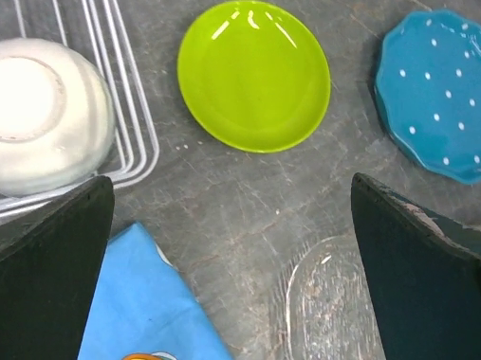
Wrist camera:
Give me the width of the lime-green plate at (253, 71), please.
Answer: Around 14.9 cm across.
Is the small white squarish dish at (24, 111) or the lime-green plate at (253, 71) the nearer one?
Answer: Looks like the small white squarish dish.
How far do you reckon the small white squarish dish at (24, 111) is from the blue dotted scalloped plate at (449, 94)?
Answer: 42.4 cm
